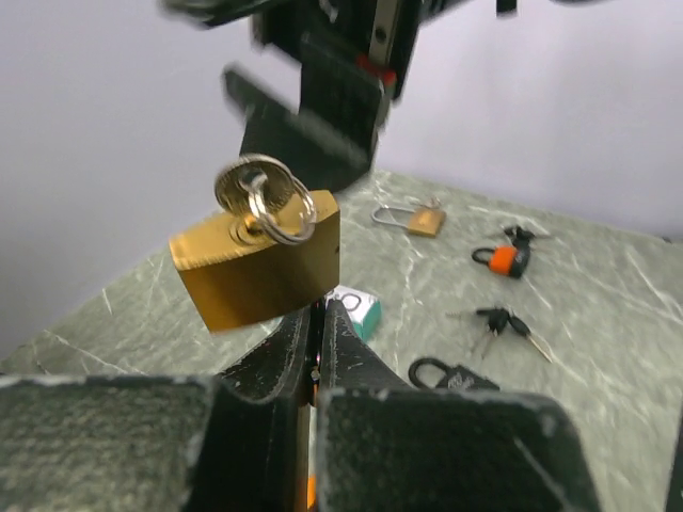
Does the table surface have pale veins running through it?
Yes, it does
Next, the distance between the key seen at (255,191) and the brass padlock seen at (257,261).
about 16 mm
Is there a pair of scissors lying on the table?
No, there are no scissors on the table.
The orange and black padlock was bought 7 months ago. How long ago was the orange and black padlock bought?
7 months ago
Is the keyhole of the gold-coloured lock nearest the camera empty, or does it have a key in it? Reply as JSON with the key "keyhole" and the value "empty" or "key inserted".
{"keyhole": "key inserted"}
